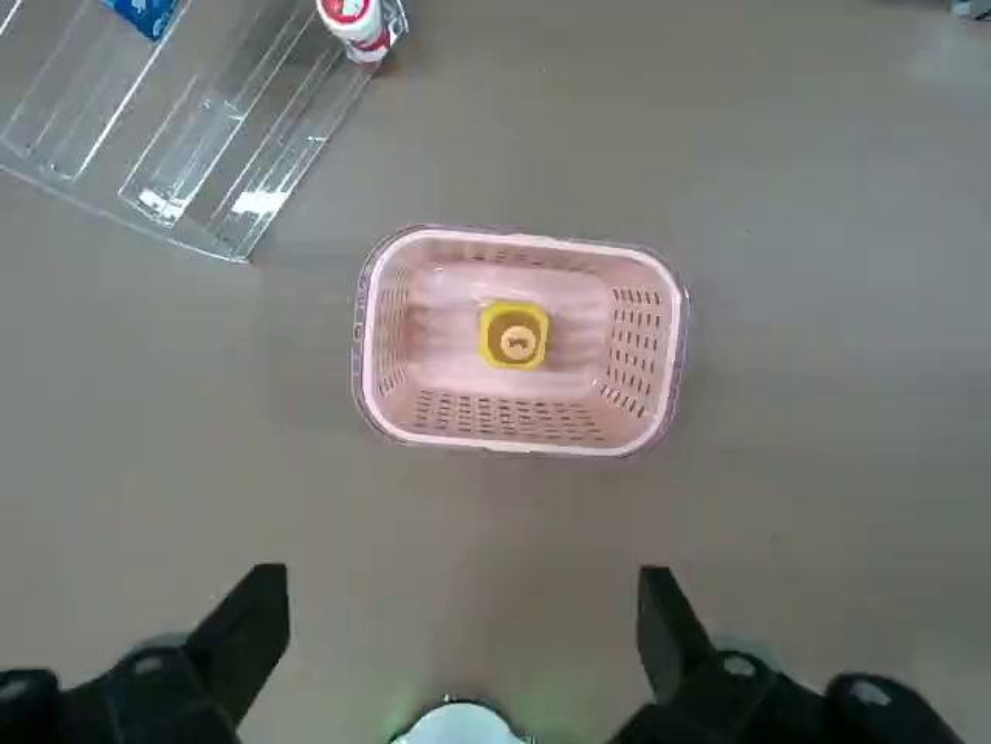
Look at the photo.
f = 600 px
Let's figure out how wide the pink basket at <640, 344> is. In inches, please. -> 7.8
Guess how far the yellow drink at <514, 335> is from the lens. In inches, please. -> 19.4
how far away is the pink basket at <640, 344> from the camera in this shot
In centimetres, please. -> 61.8
